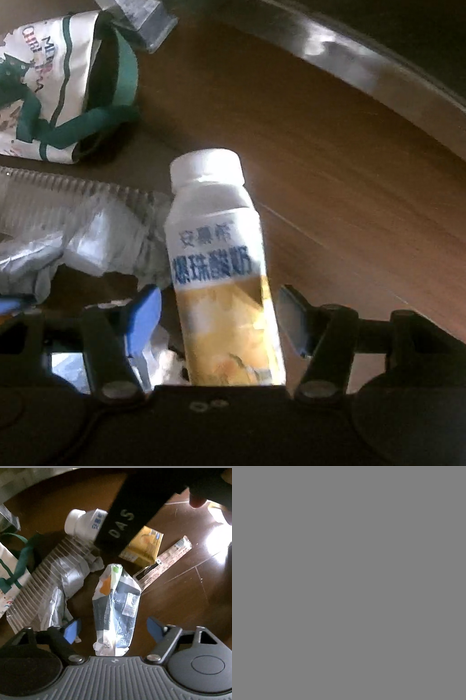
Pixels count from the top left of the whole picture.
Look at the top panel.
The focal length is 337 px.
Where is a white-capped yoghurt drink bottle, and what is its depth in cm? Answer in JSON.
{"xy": [219, 263], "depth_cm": 16.0}
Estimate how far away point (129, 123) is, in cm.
22.8
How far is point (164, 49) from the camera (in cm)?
23.2
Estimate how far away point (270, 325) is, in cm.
15.9
